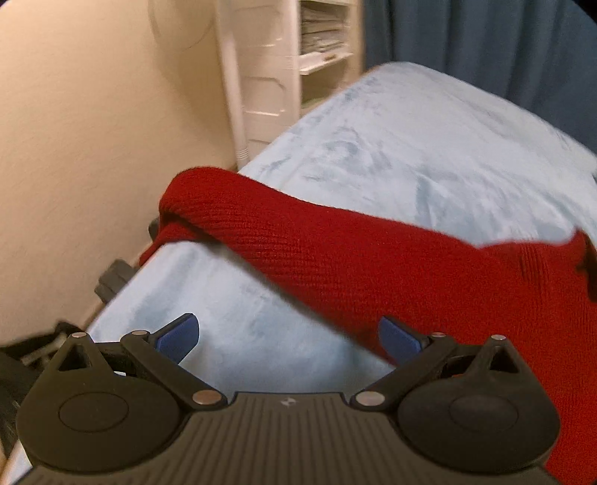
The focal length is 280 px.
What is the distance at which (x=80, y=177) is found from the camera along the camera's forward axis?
0.477 metres

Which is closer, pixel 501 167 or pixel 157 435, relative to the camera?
pixel 157 435

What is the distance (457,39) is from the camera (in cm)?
65.2

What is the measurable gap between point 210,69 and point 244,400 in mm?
866

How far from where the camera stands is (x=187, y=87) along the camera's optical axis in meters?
0.641

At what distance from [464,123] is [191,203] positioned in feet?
1.952

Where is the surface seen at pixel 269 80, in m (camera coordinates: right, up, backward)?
(-0.063, 0.493, -0.707)

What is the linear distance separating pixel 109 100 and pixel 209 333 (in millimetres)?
586

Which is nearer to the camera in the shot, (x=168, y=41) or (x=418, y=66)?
(x=168, y=41)

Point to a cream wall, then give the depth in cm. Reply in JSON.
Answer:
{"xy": [74, 149], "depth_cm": 43.4}

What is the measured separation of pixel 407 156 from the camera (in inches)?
14.42

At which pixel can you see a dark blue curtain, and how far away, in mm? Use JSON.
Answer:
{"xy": [484, 49], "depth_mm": 614}

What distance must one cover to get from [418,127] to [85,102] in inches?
26.79

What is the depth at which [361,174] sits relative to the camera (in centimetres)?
32.8

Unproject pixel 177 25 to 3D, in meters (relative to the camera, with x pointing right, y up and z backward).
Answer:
(-0.291, 0.573, -0.492)

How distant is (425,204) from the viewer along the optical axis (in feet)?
0.976

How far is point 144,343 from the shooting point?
84 millimetres

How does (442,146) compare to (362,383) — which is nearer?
(362,383)

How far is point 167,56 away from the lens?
0.528 m

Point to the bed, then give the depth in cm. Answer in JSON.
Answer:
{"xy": [391, 149], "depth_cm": 37.7}
